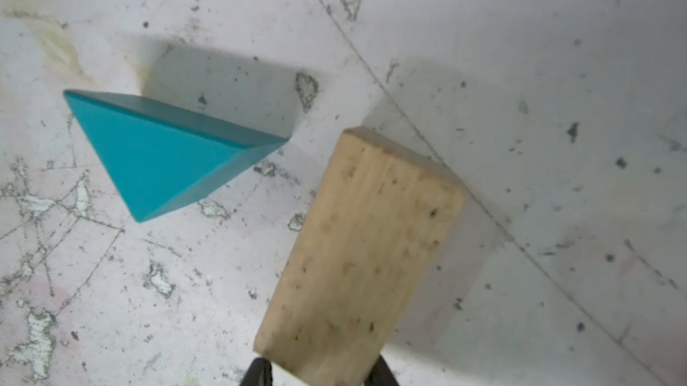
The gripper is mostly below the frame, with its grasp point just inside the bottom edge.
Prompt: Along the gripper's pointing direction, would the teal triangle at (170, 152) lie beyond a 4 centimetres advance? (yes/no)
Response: No.

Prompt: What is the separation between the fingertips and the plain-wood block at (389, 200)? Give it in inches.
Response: 2.2

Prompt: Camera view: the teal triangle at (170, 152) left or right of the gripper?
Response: left

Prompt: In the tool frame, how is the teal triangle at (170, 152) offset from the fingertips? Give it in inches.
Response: left by 1.5, up by 2.2, forward by 0.6

